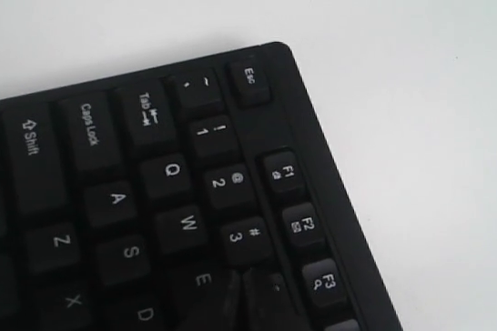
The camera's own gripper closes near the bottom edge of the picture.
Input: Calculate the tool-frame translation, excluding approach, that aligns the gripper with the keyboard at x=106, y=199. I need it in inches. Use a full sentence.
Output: To line the gripper up with the keyboard at x=106, y=199 in its own frame, it should move 1.6in left and 0.9in up.
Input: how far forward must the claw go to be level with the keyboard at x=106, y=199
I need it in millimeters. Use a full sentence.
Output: The remaining forward travel before the fingers are even with the keyboard at x=106, y=199 is 33mm.
